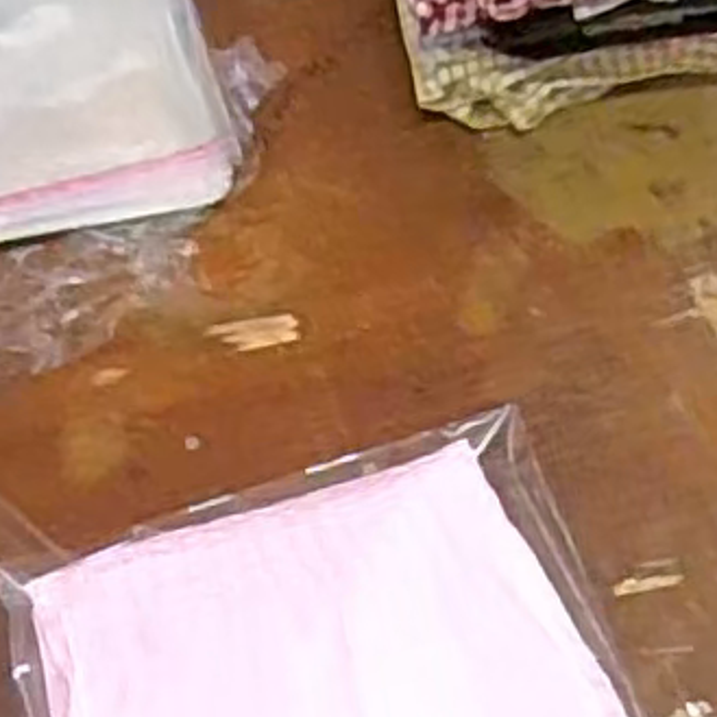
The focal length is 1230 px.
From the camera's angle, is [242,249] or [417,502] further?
[242,249]

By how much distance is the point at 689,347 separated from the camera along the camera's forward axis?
0.72 m

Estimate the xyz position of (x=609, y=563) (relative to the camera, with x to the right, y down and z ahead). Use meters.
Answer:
(0.136, 0.111, 0.653)

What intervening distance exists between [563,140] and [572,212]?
0.06 meters

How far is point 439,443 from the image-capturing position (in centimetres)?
68.2

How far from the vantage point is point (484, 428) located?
0.68m

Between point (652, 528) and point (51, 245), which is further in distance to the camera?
point (51, 245)

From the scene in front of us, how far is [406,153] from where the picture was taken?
0.81 metres

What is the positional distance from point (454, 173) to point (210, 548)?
312mm

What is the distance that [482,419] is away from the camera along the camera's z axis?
2.254ft

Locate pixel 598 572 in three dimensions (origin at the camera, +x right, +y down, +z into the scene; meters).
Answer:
(0.130, 0.116, 0.651)

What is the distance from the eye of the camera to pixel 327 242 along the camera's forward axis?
30.76 inches

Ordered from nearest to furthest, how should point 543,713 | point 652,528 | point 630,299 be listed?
1. point 543,713
2. point 652,528
3. point 630,299

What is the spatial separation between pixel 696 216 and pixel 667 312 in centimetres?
8.1

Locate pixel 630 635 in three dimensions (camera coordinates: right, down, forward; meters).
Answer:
(0.143, 0.145, 0.626)

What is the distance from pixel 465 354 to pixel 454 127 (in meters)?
0.17

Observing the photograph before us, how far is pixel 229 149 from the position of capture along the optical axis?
79.8 centimetres

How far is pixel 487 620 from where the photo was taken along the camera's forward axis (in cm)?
61.6

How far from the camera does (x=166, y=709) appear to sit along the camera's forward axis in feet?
1.93

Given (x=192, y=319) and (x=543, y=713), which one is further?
(x=192, y=319)

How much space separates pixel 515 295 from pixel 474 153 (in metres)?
0.12

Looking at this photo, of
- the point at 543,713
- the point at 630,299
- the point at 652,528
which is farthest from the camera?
the point at 630,299

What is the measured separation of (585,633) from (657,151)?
0.36m
